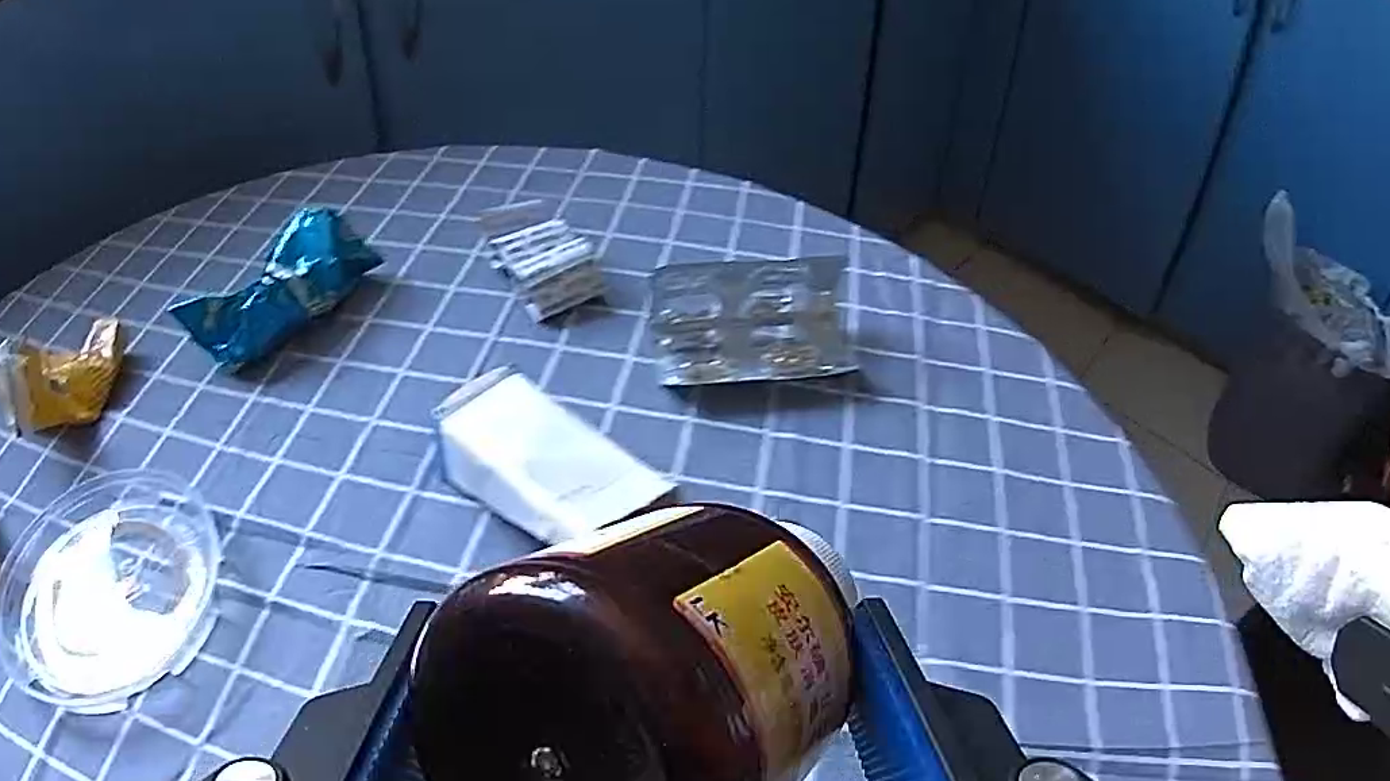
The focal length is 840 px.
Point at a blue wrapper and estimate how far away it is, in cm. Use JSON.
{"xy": [280, 287], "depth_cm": 29.4}
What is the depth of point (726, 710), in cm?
8.0
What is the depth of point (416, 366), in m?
0.300
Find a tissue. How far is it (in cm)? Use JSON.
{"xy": [1340, 565], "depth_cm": 13.2}
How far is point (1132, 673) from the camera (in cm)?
20.9
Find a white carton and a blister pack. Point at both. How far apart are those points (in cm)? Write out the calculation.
White carton: at (547, 454), depth ≈ 22.8 cm
Blister pack: at (751, 319), depth ≈ 30.1 cm
Gap in the image plane ≈ 8.0 cm
Depth gap = 30.1 - 22.8 = 7.3 cm
Straight-line distance = √(gap in the image plane² + depth gap²) = √(8.0² + 7.3²) = 10.8 cm
